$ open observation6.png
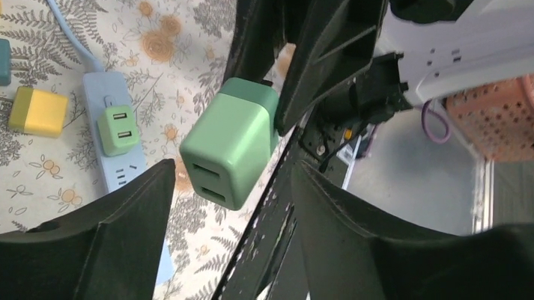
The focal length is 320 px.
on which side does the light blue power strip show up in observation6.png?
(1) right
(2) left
(2) left
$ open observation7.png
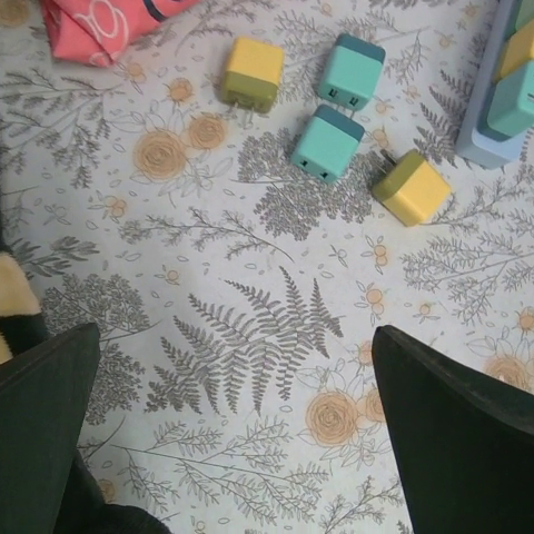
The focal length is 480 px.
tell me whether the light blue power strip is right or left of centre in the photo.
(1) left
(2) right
(2) right
